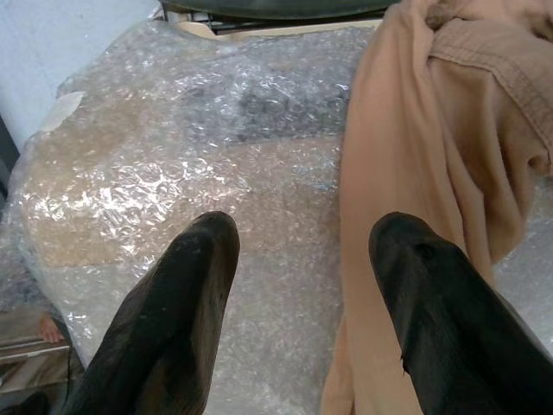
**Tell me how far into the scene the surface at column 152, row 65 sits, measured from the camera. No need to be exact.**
Looks like 22 cm.

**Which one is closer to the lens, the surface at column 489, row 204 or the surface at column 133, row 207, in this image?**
The surface at column 489, row 204, by the look of it.

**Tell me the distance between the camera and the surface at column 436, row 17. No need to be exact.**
The depth is 17 cm.

